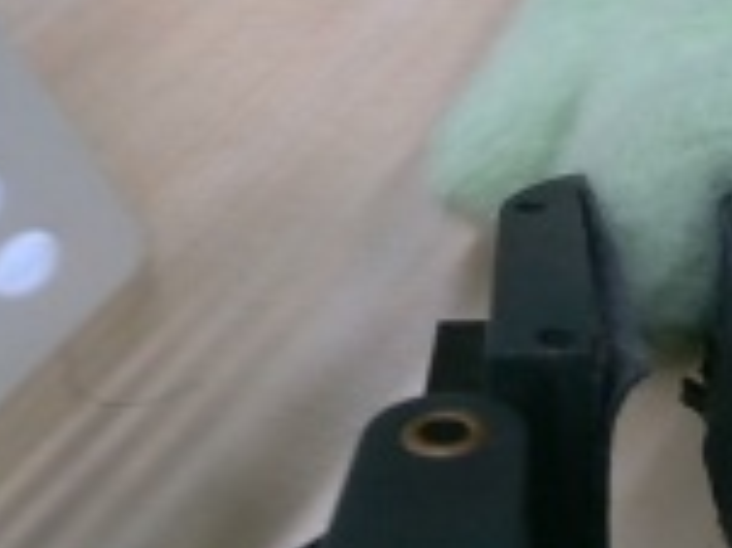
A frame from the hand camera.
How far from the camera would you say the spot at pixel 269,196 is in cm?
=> 16.3 centimetres
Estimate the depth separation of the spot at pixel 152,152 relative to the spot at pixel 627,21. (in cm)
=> 4.2 centimetres
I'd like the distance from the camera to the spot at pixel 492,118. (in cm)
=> 13.1 centimetres
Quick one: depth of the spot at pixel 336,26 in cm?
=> 17.6 centimetres
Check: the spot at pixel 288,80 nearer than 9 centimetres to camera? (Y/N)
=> N
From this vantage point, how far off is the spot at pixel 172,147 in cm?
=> 17.1 centimetres
